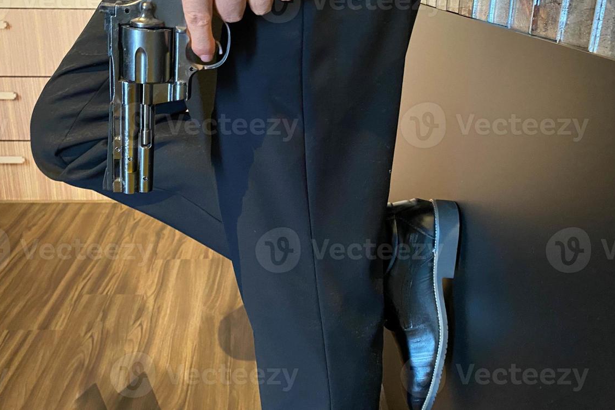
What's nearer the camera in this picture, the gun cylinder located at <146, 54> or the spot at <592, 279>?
The spot at <592, 279>.
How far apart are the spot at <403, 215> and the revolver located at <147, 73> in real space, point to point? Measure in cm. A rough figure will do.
Approx. 26 cm.
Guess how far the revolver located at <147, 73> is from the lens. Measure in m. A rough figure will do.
Approx. 0.66 m.
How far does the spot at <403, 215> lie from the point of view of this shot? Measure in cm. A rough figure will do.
Approx. 74 cm.
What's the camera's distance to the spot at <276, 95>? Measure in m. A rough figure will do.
Approx. 0.63 m.
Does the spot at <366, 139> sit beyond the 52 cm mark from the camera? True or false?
True.
